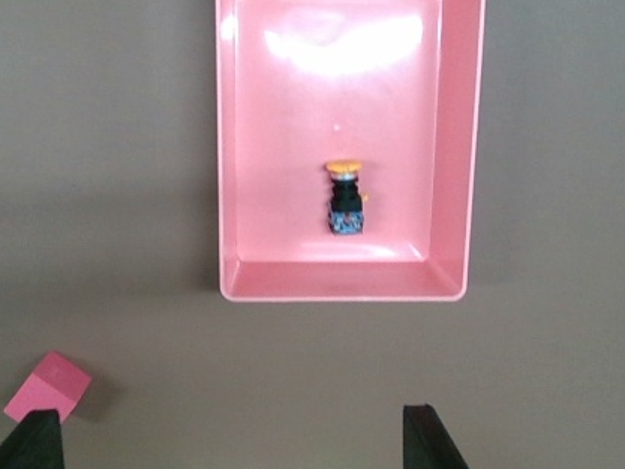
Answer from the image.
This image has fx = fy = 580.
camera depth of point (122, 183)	63.0 centimeters
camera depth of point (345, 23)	60.7 centimeters
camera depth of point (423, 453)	13.3 centimeters
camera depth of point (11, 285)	65.0 centimeters
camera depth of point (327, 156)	64.1 centimeters
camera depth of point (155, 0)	58.7 centimeters
